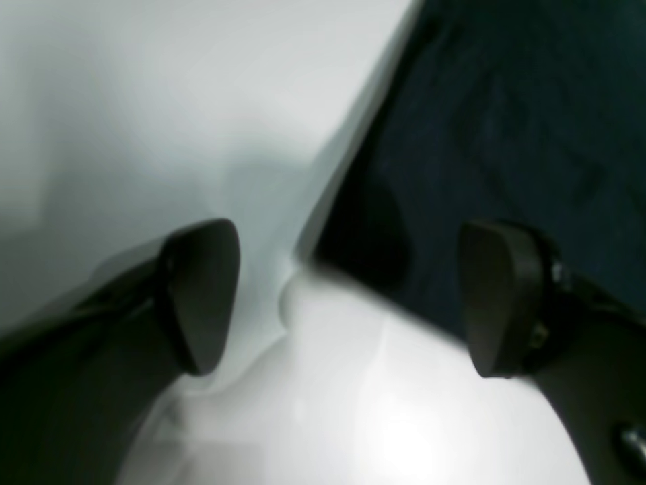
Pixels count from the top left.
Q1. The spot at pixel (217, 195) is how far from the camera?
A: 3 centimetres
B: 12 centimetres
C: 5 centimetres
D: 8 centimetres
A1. B

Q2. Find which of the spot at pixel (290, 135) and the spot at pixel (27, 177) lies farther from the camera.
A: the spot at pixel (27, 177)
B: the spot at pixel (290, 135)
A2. B

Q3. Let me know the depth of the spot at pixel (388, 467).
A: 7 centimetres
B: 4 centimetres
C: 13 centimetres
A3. C

